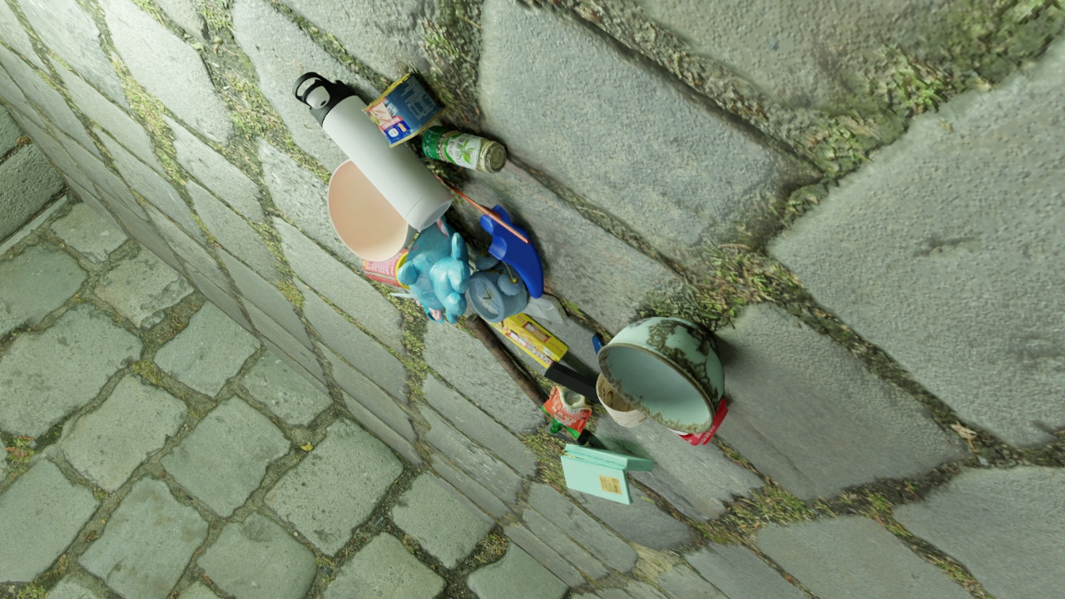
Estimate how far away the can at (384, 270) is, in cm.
132.5
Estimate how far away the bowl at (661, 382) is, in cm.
92.8
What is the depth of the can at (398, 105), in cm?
92.3
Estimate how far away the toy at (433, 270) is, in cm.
109.9
